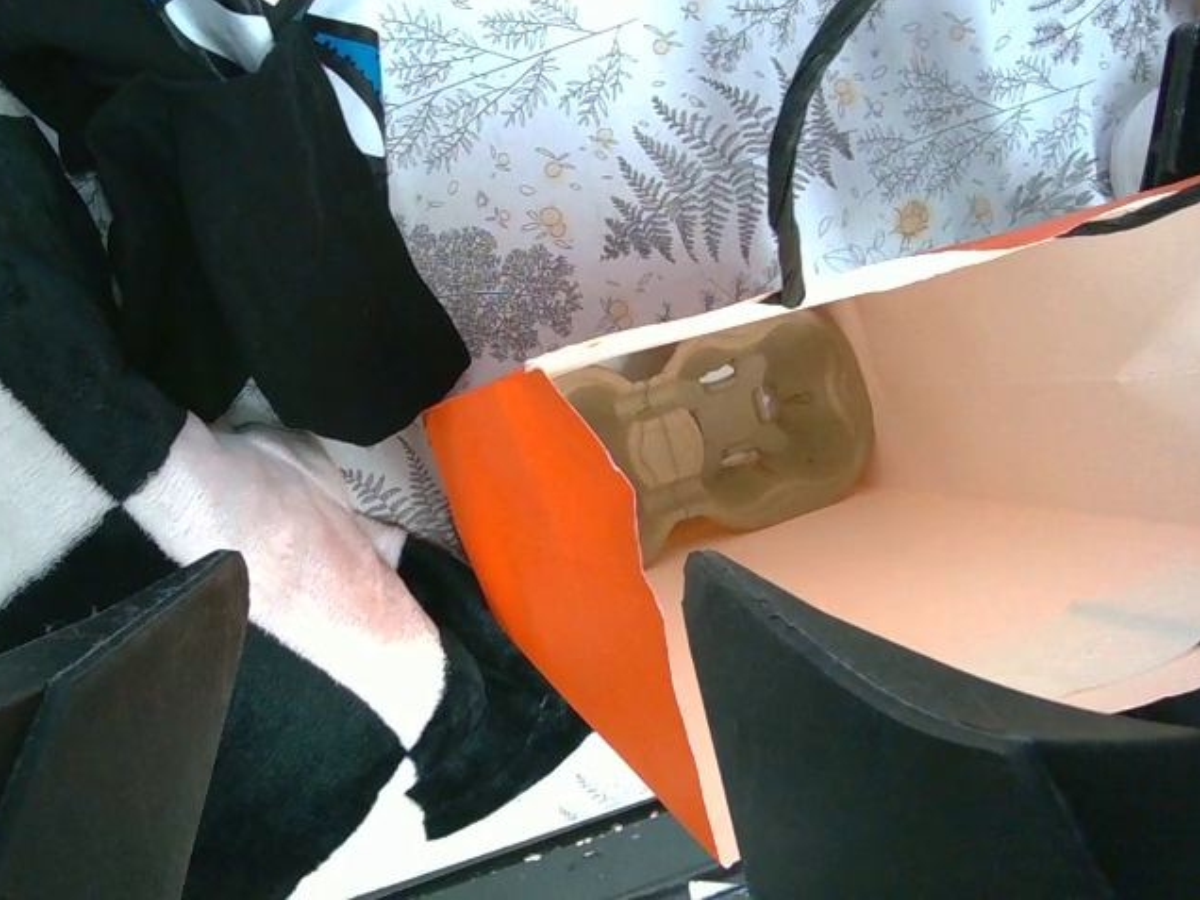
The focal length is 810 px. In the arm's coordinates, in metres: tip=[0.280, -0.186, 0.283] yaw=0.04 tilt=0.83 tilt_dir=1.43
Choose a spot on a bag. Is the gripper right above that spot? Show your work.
Bag: pixel (1029, 542)
Spot straight below the gripper: (376, 463)
Offset right in the image ≈ 0.214 m
Offset up in the image ≈ -0.019 m
Image right, in the arm's axes = (cos(yaw), sin(yaw)) = (cos(0.04), sin(0.04)) = (0.999, 0.040)
Image up, in the arm's axes = (-sin(yaw), cos(yaw)) = (-0.040, 0.999)
Move = offset right × image right + offset up × image up = 0.214 × (0.999, 0.040) + (-0.019) × (-0.040, 0.999) = (0.215, -0.010) m
Target = tip + move = (0.280, -0.186) + (0.215, -0.010) = (0.495, -0.196) m
Distance to move = √(0.215² + (-0.010)²) = 0.215 m
Lined up (within 0.02 m)? 0.215 ≥ 0.02, so no
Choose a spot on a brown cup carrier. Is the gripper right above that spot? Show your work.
Brown cup carrier: pixel (734, 436)
Spot straight below the gripper: (376, 463)
Offset right in the image ≈ 0.176 m
Offset up in the image ≈ 0.014 m
Image right, in the arm's axes = (cos(yaw), sin(yaw)) = (cos(0.04), sin(0.04)) = (0.999, 0.040)
Image up, in the arm's axes = (-sin(yaw), cos(yaw)) = (-0.040, 0.999)
Move = offset right × image right + offset up × image up = 0.176 × (0.999, 0.040) + 0.014 × (-0.040, 0.999) = (0.175, 0.021) m
Target = tip + move = (0.280, -0.186) + (0.175, 0.021) = (0.455, -0.165) m
Distance to move = √(0.175² + 0.021²) = 0.176 m
Lined up (within 0.02 m)? 0.176 ≥ 0.02, so no
